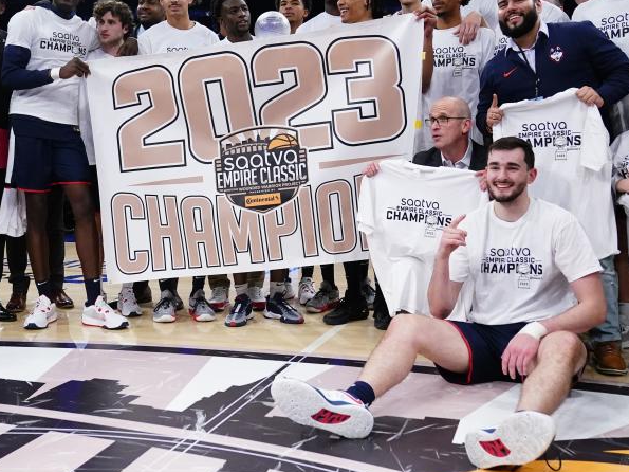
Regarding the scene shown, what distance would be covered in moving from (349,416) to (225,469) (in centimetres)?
43

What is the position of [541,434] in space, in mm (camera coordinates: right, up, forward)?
(612, -535, 2128)

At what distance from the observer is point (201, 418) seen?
2711mm

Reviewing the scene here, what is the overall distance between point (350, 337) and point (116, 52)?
2.15 meters

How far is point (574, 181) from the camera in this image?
11.3 ft

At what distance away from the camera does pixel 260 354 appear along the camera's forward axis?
3597 mm

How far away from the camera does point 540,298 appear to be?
9.70 ft

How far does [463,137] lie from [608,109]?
2.13 ft

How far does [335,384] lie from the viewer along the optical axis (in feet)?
10.3

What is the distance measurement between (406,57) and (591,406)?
2061 mm

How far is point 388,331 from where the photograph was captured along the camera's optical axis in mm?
2795

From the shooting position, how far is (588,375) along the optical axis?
332cm

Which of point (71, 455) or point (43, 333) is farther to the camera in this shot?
point (43, 333)

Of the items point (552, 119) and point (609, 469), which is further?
point (552, 119)

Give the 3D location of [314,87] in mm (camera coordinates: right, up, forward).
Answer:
(-1, 825, 4159)

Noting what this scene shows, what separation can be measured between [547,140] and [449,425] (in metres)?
1.49

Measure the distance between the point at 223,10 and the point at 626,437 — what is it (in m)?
3.09

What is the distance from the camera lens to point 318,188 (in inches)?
164

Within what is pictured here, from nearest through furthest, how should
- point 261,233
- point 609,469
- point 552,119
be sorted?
point 609,469 < point 552,119 < point 261,233

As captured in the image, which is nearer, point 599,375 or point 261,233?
point 599,375

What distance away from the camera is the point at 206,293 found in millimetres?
5317

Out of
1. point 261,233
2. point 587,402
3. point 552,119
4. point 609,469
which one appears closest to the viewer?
point 609,469

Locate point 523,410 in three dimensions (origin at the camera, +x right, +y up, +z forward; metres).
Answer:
(0.63, -0.53, 2.38)
